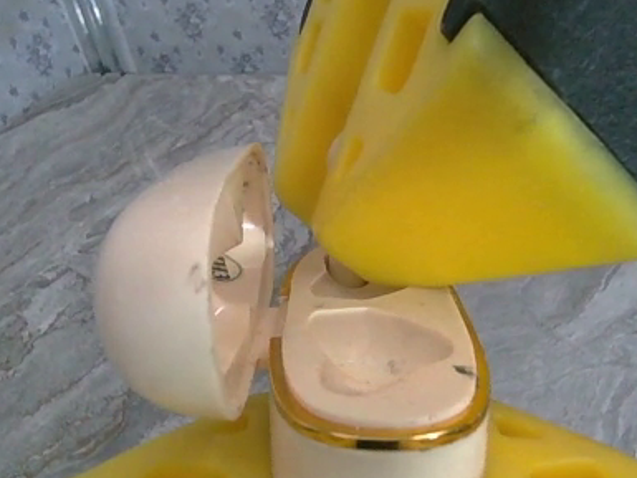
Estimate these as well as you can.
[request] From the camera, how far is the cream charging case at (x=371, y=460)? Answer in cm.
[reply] 6
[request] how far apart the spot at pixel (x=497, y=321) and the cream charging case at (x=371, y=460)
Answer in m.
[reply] 0.33
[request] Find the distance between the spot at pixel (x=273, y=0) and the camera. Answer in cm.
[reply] 73
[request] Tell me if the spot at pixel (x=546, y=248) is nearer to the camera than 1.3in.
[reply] nope
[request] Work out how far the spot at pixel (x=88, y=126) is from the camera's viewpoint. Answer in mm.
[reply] 670
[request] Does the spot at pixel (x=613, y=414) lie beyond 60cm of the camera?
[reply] nope
